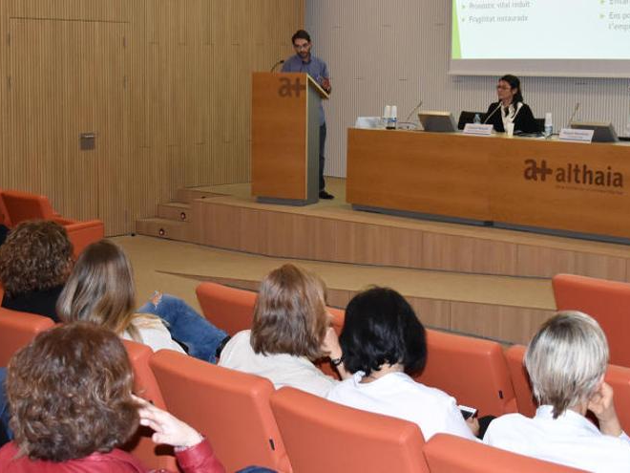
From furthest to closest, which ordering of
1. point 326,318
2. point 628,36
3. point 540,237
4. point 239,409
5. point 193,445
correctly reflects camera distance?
point 628,36
point 540,237
point 326,318
point 239,409
point 193,445

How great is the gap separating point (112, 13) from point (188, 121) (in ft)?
4.86

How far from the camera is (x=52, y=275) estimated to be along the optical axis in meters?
4.04

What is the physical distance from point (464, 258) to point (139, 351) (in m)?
4.54

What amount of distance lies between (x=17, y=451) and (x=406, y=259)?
5.74 m

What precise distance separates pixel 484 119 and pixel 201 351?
16.8 ft

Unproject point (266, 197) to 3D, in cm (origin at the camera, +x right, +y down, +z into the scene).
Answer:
(-45, -37, 885)

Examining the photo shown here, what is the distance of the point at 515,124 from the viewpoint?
7.95 metres

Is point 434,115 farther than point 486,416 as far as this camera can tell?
Yes

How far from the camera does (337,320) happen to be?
371 centimetres

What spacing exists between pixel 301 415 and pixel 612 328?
221 cm

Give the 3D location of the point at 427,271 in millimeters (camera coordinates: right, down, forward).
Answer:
(882, 278, 7397)

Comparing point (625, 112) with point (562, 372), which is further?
point (625, 112)

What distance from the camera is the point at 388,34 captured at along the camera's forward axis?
10.9 m

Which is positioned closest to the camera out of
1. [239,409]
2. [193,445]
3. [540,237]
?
[193,445]

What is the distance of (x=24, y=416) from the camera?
189 cm

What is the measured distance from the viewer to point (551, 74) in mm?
9315

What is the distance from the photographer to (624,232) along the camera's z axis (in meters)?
6.85

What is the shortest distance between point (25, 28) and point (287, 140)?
2664 mm

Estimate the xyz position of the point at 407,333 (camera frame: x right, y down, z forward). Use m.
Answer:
(0.27, 0.28, 2.78)

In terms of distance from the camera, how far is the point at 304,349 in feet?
10.3

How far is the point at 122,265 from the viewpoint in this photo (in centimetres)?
339

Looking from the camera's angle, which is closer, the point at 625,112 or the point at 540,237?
the point at 540,237
